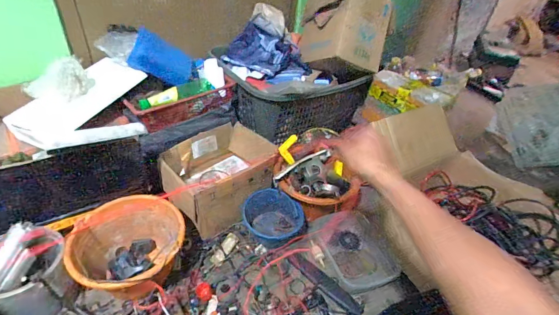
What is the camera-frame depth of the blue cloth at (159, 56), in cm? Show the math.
Edge pixels: (133, 46), (192, 72)
True size parallel to the image plane ≈ 19.8 cm
Size in the image = sqrt((192 - 133)^2 + (72 - 46)^2) = 64 px
Focal length ≈ 320 px
Depth = focal length * true size / size in the image = 320 * 19.8 / 64 = 99.0 cm
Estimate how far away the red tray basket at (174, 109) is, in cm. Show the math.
Edge pixels: (126, 107), (234, 82)
True size parallel to the image plane ≈ 34.9 cm
Size in the image = sqrt((234 - 126)^2 + (107 - 82)^2) = 111 px
Depth = focal length * true size / size in the image = 320 * 34.9 / 111 = 100.6 cm
